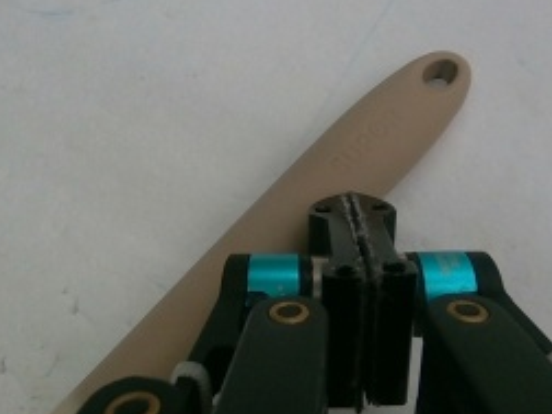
[request] Give me the range from the camera to the point at (535, 228).
(1) 0.119 m
(2) 0.069 m
[reply] (1) 0.119 m
[request] What's the depth of the point at (121, 139) in this frame?
(1) 0.279 m
(2) 0.134 m
(3) 0.584 m
(4) 0.064 m
[reply] (2) 0.134 m
[request] I want to know how far the point at (292, 198) is from the camera.
(1) 0.024 m
(2) 0.012 m
(3) 0.095 m
(4) 0.048 m
[reply] (3) 0.095 m
[request] what depth is the point at (375, 187) at
(1) 0.097 m
(2) 0.174 m
[reply] (1) 0.097 m
[request] How far does the point at (226, 64) sit from the point at (121, 139)?
(1) 0.278 m
(2) 0.038 m
(3) 0.073 m
(4) 0.143 m
[reply] (2) 0.038 m
